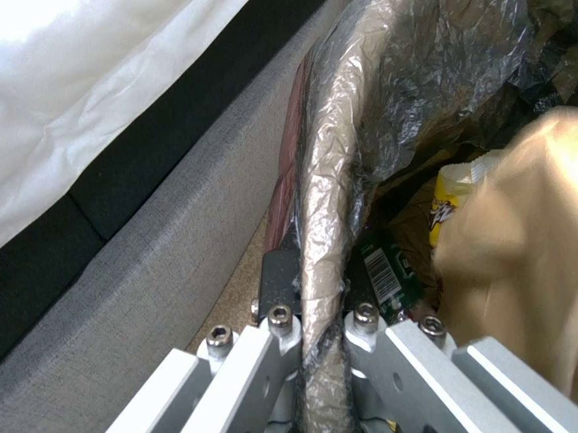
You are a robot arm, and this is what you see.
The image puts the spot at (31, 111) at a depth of 8 in.
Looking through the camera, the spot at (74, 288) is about 12 in away.
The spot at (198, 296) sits 18 in from the camera.
